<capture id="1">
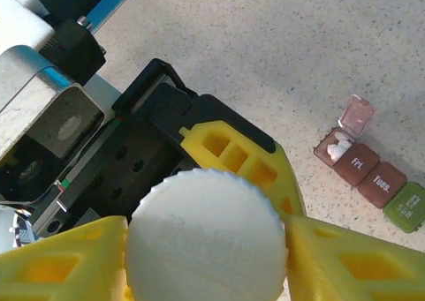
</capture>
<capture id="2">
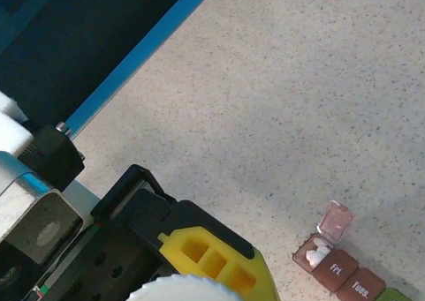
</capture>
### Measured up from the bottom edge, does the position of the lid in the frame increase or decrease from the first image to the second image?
decrease

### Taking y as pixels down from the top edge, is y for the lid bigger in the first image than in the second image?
no

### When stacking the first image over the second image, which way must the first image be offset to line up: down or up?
down

